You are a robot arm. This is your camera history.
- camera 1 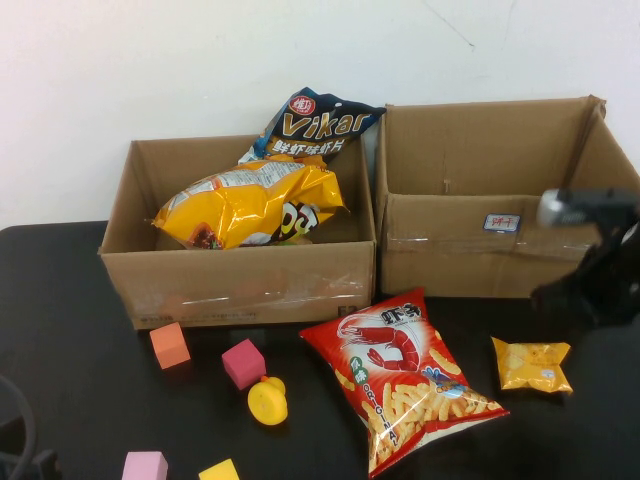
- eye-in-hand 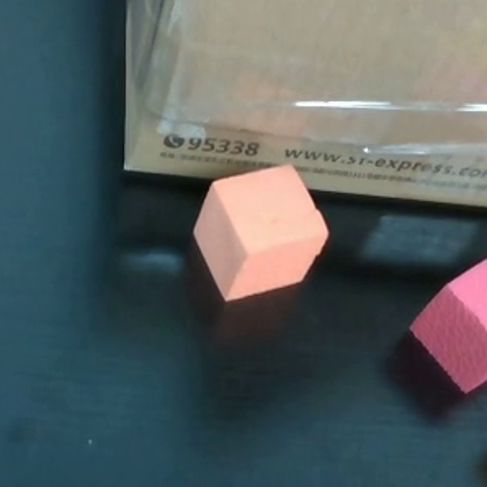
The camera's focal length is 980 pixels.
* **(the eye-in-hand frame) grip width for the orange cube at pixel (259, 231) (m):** 0.052
